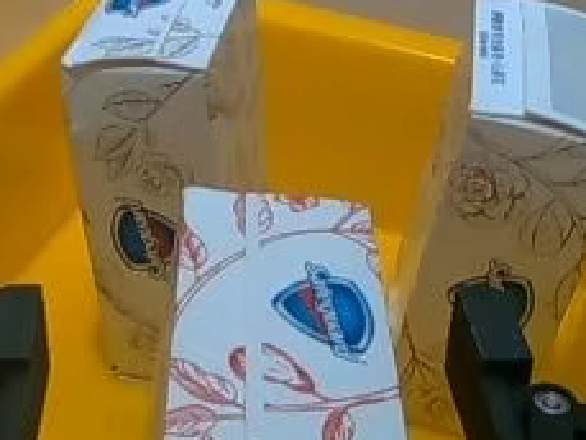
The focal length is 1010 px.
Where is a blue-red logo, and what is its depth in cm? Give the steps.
Location: (328, 308)
Endpoints: (292, 285), (372, 335)
Size in pixels = √((372 − 292)² + (335 − 285)²) = 94 px
Physical size ≈ 1.5 cm
Distance = focal length × physical size ÷ size in pixels = 1010 × 1.5 ÷ 94 = 16.1 cm
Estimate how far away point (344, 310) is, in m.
0.159
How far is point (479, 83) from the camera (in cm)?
22.0
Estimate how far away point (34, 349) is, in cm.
15.8
